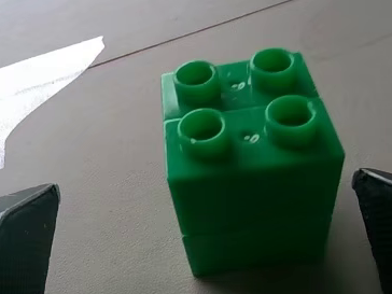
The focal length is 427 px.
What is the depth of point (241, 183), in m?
0.08
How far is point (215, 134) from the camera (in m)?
0.08
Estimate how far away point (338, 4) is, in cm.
16.7
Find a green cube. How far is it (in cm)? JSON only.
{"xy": [250, 161], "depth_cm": 7.9}
